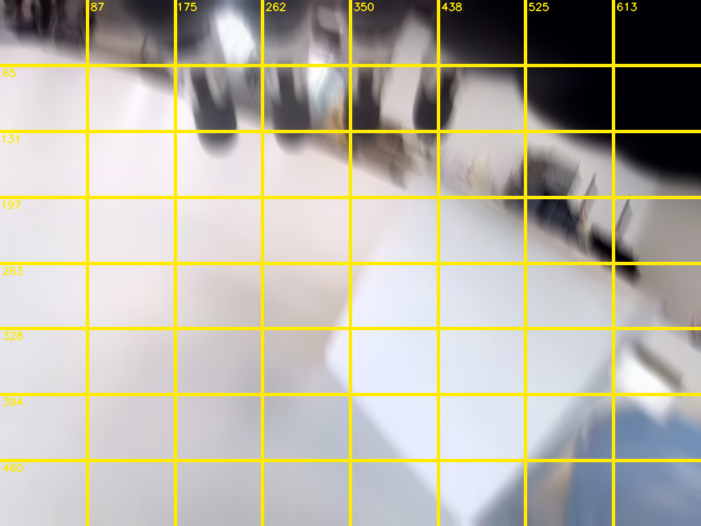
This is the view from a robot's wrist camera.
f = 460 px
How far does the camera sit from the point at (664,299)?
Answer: 434 centimetres
